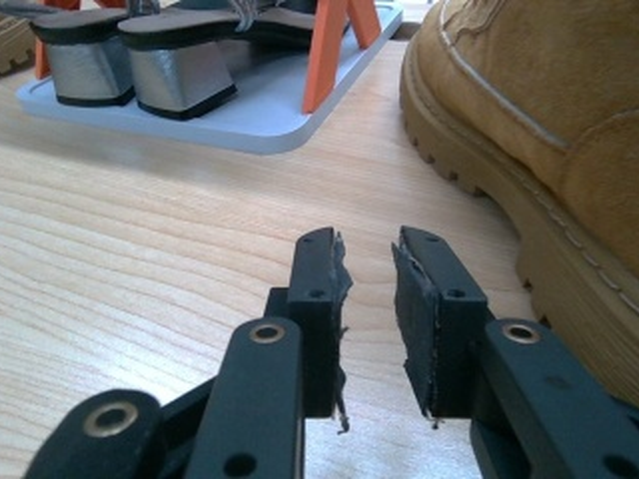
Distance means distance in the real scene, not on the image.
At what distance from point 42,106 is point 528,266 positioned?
336 mm

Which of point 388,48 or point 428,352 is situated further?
point 388,48

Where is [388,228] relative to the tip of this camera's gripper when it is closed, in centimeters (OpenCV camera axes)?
(2.1, -1.1, 9.2)

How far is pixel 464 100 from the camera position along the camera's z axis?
182 millimetres

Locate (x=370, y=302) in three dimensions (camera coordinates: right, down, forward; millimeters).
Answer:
(21, 25, 175)

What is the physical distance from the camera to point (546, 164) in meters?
0.136

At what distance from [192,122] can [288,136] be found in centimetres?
6.5

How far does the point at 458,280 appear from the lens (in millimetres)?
80

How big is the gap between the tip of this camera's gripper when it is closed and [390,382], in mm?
58

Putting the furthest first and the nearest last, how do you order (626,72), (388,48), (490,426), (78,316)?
(388,48) → (78,316) → (626,72) → (490,426)

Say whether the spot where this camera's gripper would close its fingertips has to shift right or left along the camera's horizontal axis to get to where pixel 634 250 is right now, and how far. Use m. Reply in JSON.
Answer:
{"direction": "right", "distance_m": 0.070}

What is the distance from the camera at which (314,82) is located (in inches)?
10.29

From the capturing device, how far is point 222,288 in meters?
0.187

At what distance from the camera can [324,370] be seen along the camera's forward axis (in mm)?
78

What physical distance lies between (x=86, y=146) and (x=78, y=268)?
11.6 centimetres

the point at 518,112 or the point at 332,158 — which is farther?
the point at 332,158

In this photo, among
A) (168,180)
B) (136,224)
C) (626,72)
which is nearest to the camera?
(626,72)

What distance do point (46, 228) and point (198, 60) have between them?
130 mm

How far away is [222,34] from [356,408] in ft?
0.766

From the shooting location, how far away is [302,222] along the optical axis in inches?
8.38

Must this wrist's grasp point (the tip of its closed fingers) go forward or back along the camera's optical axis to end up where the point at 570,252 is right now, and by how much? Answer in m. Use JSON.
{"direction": "forward", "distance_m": 0.025}

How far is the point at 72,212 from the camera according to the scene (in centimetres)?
23.5

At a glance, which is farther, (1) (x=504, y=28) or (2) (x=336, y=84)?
(2) (x=336, y=84)

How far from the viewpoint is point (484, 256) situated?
0.187 metres

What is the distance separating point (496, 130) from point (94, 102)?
0.863 ft

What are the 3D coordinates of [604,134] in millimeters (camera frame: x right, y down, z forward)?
(73, -27, 108)

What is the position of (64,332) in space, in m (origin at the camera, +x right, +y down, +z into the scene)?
(-0.103, 0.038, 0.178)
